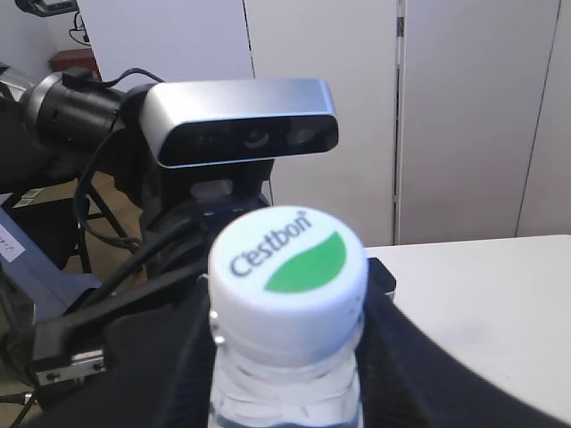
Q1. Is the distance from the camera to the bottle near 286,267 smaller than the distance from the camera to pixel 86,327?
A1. yes

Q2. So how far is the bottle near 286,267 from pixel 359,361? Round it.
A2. about 3 cm

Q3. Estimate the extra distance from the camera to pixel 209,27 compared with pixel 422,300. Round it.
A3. about 46 cm

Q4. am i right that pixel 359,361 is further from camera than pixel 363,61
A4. no

